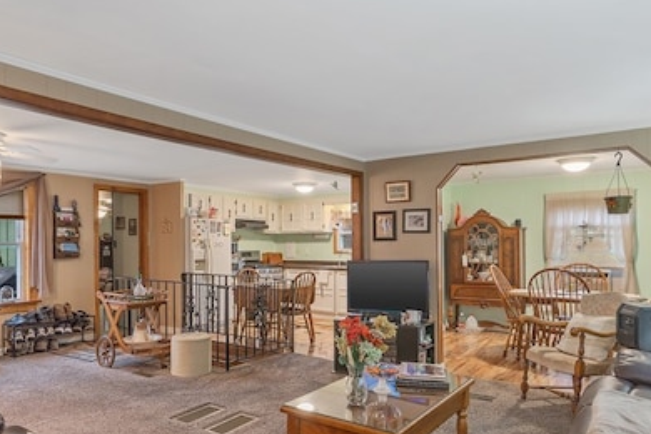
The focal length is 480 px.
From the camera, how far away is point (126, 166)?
5.98m

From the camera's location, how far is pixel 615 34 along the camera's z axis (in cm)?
234

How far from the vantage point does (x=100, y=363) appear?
503 centimetres

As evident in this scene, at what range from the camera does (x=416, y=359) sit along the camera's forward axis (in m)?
4.47

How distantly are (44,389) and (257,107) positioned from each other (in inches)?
127

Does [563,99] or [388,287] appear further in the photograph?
[388,287]

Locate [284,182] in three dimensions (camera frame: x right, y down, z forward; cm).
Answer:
(-65, -52, 744)

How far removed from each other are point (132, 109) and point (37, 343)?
411 centimetres

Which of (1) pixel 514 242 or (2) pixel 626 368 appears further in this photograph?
(1) pixel 514 242

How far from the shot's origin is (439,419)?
276 centimetres

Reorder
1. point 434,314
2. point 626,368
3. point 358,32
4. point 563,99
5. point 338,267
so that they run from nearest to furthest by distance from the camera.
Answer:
1. point 358,32
2. point 626,368
3. point 563,99
4. point 434,314
5. point 338,267

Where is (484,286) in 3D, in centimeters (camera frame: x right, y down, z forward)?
(229, 102, 699)

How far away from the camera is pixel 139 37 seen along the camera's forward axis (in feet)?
7.46

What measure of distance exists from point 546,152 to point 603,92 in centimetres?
140

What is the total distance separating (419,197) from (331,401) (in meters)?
3.04

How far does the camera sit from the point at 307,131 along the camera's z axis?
4210 mm

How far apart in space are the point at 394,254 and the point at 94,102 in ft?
11.7

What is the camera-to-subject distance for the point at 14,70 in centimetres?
251

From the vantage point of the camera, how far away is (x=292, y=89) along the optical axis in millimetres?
3077

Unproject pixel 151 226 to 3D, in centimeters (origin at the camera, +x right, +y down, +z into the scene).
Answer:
(-278, 16, 746)

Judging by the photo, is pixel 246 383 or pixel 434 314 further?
pixel 434 314

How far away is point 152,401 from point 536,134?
407 cm

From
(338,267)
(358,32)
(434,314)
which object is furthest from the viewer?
(338,267)
